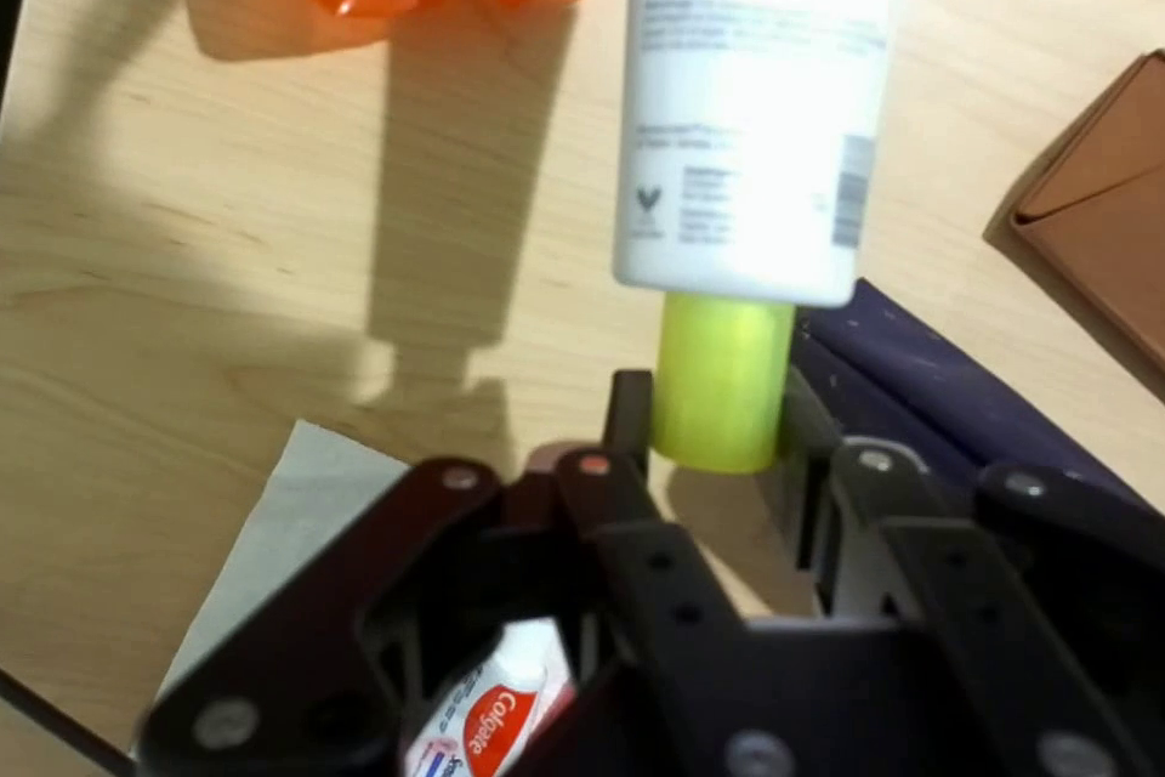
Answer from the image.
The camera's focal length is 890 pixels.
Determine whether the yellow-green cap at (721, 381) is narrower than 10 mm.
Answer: nope
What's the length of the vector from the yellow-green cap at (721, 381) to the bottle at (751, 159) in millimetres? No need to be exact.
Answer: about 37 mm
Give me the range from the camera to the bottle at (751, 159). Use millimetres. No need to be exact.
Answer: about 140 mm
